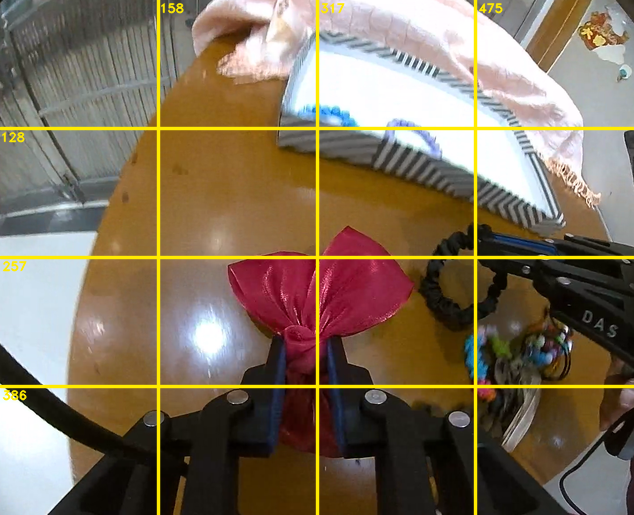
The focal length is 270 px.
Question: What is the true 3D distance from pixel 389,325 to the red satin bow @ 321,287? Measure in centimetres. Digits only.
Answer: 6.7

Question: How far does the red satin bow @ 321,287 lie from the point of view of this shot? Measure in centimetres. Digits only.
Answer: 12.5

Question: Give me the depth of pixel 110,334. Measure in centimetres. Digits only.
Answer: 12.9

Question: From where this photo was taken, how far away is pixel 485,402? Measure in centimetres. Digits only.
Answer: 14.9

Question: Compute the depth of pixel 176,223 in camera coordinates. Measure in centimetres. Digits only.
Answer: 16.9

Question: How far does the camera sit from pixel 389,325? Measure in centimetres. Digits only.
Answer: 16.7

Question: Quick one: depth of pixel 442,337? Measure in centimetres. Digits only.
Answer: 17.0

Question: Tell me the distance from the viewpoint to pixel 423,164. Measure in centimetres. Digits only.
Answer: 20.2

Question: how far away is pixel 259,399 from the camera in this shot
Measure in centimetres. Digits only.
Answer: 7.6

